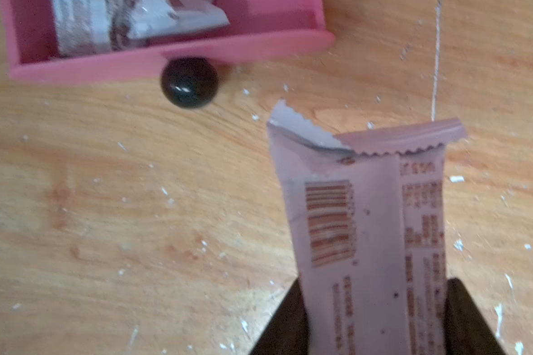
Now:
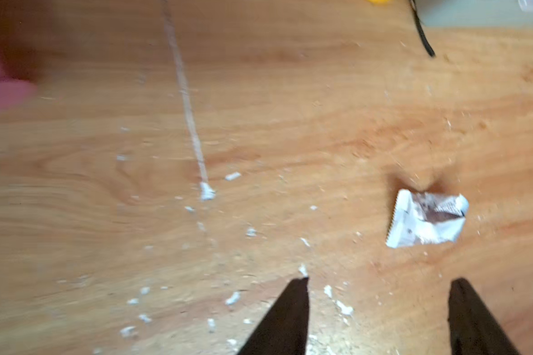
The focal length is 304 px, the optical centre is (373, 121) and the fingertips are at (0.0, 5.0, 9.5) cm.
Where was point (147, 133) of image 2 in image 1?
[395, 109]
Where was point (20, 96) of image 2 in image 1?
[317, 47]
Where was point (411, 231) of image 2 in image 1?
out of view
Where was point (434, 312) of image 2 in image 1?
out of view
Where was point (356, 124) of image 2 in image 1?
out of view
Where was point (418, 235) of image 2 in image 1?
out of view
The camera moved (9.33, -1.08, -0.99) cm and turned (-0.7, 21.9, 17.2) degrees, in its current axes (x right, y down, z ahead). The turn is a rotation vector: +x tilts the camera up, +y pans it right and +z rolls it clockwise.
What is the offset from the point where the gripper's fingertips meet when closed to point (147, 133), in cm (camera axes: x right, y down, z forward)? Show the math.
Match in image 1: (395, 109)
Lens distortion: small
With the camera's turn undone = (395, 109) rotated by (0.7, -21.9, -17.2) degrees = (272, 116)
Parallax in x = 272 − 147 = 125 px
Pixels from centre = 272 − 373 = -101 px
Depth = (focal length × move right − pixels from centre × move ahead) / parallax = (304 × 9.33 − (-101) × (-0.99)) / 125 = (2836.32 − 99.99) / 125 = 2736.33 / 125 = 21.9 cm
Right of the camera = (x − centre x) × depth / focal length = (147 − 373) × 21.9 / 304 = -16.3 cm
Down from the camera = (y − centre y) × depth / focal length = (133 − 121) × 21.9 / 304 = 0.9 cm
Offset = (right, down, depth) − fingertips = (-16.3, 0.9, 21.9) − (0.0, 5.0, 9.5) = (-16.3, -4.1, 12.4) cm
Would the fingertips close on that exact spot? no
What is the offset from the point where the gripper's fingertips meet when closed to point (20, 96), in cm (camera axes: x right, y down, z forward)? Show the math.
Match in image 1: (317, 47)
Lens distortion: small
With the camera's turn undone = (317, 47) rotated by (0.7, -21.9, -17.2) degrees = (156, 73)
Parallax in x = 156 − 20 = 136 px
Pixels from centre = 156 − 373 = -217 px
Depth = (focal length × move right − pixels from centre × move ahead) / parallax = (304 × 9.33 − (-217) × (-0.99)) / 136 = (2836.32 − 214.83) / 136 = 2621.49 / 136 = 19.3 cm
Right of the camera ≈ -22.6 cm
Down from the camera ≈ -1.5 cm
Offset = (right, down, depth) − fingertips = (-22.6, -1.5, 19.3) − (0.0, 5.0, 9.5) = (-22.6, -6.5, 9.8) cm
Would the fingertips close on that exact spot? no
